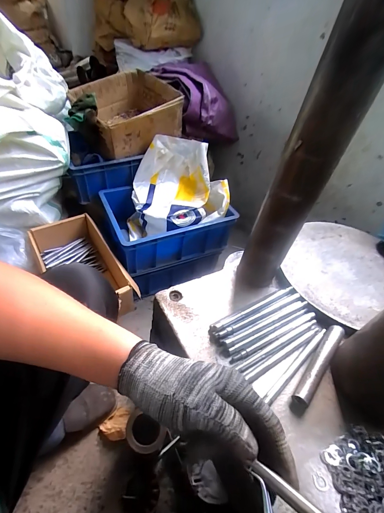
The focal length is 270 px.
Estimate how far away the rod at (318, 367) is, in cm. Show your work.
Endpoints: (338, 325), (298, 406)
Real size: about 12.7 cm
Apparent size = sqrt((338 - 298)^2 + (406 - 325)^2) = 90 px
Distance = focal length * real size / apparent size = 270 * 12.7 / 90 = 38.1 cm
